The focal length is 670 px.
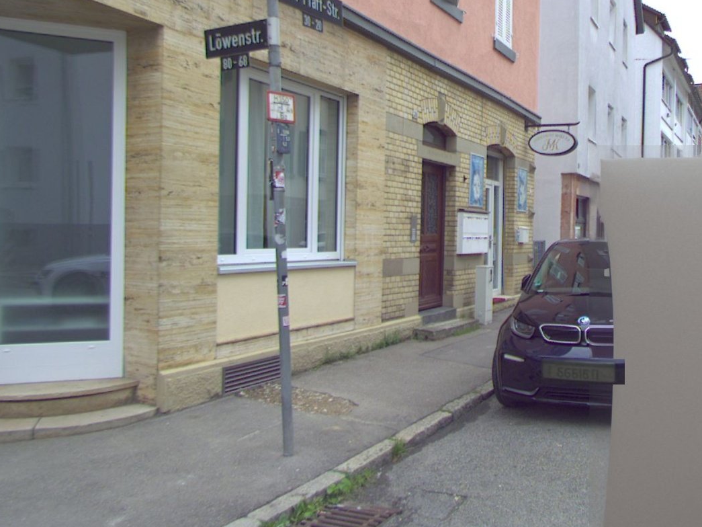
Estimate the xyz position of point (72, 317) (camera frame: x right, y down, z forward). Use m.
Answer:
(-2.32, 0.43, 6.02)

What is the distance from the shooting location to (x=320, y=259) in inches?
314

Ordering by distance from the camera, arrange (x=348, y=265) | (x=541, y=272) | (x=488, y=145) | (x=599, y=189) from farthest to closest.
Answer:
(x=599, y=189)
(x=488, y=145)
(x=348, y=265)
(x=541, y=272)

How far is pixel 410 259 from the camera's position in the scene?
370 inches

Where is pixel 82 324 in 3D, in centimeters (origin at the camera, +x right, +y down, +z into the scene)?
(-226, 49, 607)

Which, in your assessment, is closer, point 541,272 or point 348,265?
point 541,272

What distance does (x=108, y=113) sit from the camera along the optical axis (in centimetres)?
594

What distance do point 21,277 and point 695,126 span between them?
4180 cm

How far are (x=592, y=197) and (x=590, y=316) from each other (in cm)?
1397

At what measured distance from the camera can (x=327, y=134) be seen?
8321 millimetres

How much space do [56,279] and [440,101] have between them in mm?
6041

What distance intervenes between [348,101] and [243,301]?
2.95 meters

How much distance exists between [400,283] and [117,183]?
4264 millimetres

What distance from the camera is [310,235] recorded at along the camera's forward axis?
7828 millimetres

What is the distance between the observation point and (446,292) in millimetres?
10786

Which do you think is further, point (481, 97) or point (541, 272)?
point (481, 97)

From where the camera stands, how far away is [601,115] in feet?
60.8

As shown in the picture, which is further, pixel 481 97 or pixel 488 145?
pixel 488 145

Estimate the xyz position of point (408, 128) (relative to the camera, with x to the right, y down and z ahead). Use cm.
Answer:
(82, -180, 920)

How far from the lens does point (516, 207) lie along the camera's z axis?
13.1 meters

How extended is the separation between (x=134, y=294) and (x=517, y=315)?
3376mm

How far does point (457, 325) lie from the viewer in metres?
9.90

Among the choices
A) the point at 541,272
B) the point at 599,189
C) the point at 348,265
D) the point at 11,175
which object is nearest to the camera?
the point at 11,175
